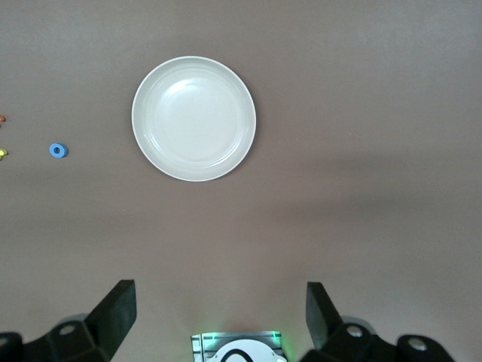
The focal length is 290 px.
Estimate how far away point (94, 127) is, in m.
0.493
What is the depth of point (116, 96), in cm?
47.9
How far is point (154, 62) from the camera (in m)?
0.464
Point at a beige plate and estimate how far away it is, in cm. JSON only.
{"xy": [194, 119], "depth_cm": 48.7}
